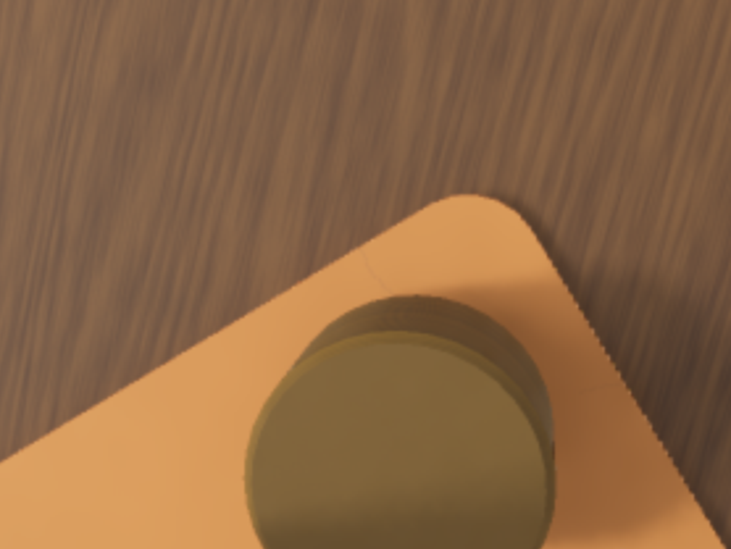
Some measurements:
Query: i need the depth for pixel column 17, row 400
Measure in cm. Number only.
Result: 20.5
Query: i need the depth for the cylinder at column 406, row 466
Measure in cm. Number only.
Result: 16.6
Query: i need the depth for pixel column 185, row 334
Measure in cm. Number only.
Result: 19.8
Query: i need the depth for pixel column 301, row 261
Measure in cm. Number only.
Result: 19.3
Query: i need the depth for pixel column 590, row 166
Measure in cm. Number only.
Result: 18.3
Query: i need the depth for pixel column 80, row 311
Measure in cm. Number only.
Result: 20.0
